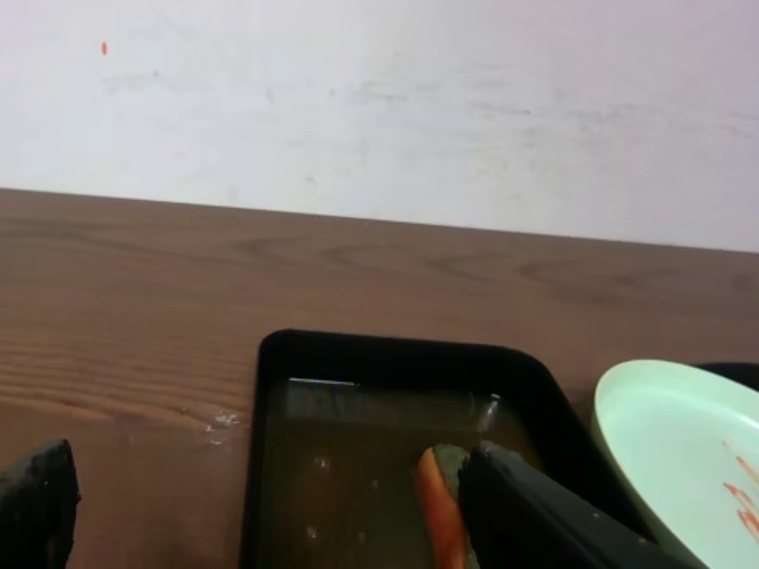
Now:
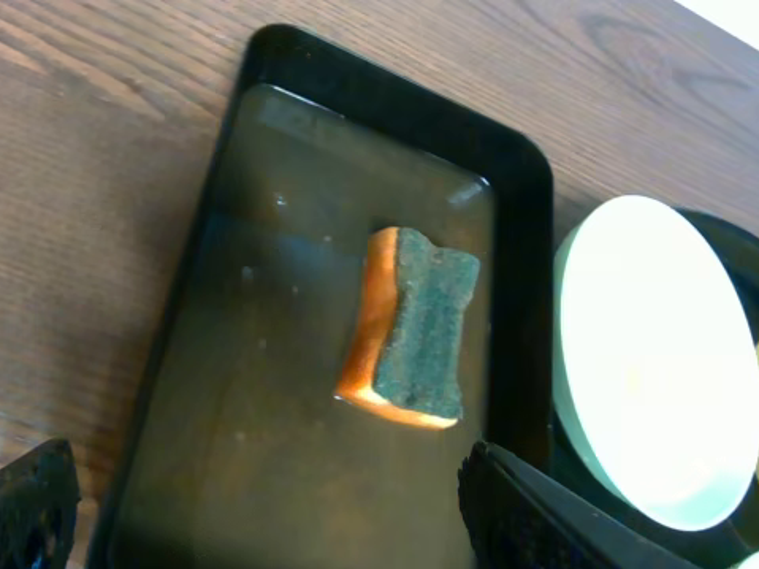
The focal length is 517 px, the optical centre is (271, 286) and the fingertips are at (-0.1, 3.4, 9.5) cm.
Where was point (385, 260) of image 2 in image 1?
[434, 480]
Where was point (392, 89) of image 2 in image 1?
[384, 349]
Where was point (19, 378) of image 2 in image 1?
out of view
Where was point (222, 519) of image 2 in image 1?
out of view
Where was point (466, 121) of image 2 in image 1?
[456, 354]
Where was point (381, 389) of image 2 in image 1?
out of view
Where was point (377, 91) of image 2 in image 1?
[373, 354]
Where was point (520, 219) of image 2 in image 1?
[541, 412]
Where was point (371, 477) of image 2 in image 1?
out of view
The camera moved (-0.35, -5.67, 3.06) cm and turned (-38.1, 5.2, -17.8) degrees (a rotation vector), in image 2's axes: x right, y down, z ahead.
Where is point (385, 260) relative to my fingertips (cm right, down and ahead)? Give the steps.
Match in image 1: (434, 480)
Lens distortion: small
Without the rotation = (434, 480) rotated by (38.1, -5.2, 17.8) degrees = (367, 159)
Shift in y = 159 - 260 = -101 px
Pixels from centre = 159 - 286 = -127 px
Depth = (focal length × move down - pixels from centre × move ahead) / shift = (517 × (-5.67) - (-127) × 3.06) / (-101) = (-2931.39 - (-388.62)) / (-101) = -2542.77 / (-101) = 25.2 cm
Right of the camera = (x - centre x) × depth / focal length = (385 - 271) × 25.2 / 517 = 5.6 cm
Down from the camera = (y - centre y) × depth / focal length = (260 - 286) × 25.2 / 517 = -1.3 cm
From the fingertips = (right, down, depth) - fingertips = (5.6, -1.3, 25.2) - (-0.1, 3.4, 9.5) = (5.7, -4.7, 15.7) cm
Between the fingers? no
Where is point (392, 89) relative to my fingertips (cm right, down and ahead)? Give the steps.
Match in image 1: (384, 349)
Lens distortion: small
Without the rotation = (384, 349) rotated by (38.1, -5.2, 17.8) degrees = (378, 13)
Shift in y = 13 - 89 = -76 px
Pixels from centre = 13 - 286 = -273 px
Depth = (focal length × move down - pixels from centre × move ahead) / shift = (517 × (-5.67) - (-273) × 3.06) / (-76) = (-2931.39 - (-835.38)) / (-76) = -2096.01 / (-76) = 27.6 cm
Right of the camera = (x - centre x) × depth / focal length = (392 - 271) × 27.6 / 517 = 6.5 cm
Down from the camera = (y - centre y) × depth / focal length = (89 - 286) × 27.6 / 517 = -10.5 cm
From the fingertips = (right, down, depth) - fingertips = (6.5, -10.5, 27.6) - (-0.1, 3.4, 9.5) = (6.6, -13.9, 18.1) cm
Between the fingers? no
